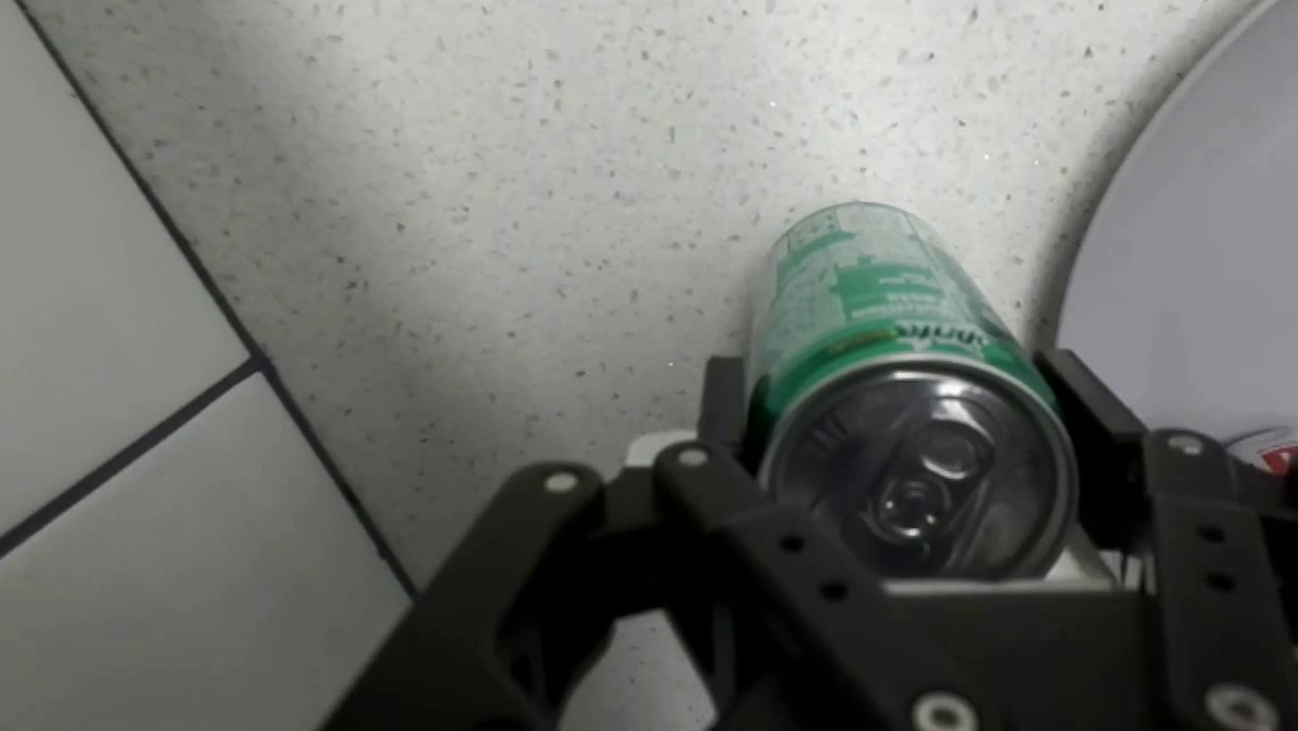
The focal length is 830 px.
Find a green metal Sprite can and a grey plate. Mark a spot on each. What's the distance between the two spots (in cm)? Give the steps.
Green metal Sprite can: pixel (908, 436), depth ≈ 13.9 cm
Grey plate: pixel (1263, 299), depth ≈ 24.4 cm
Difference across the image ≈ 12.8 cm
Depth difference = 24.4 - 13.9 = 10.5 cm
Straight-line distance = √(difference across the image² + depth difference²) = √(12.8² + 10.5²) = 16.6 cm
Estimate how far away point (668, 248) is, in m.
0.255
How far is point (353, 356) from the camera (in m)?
0.277
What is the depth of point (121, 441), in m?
0.225
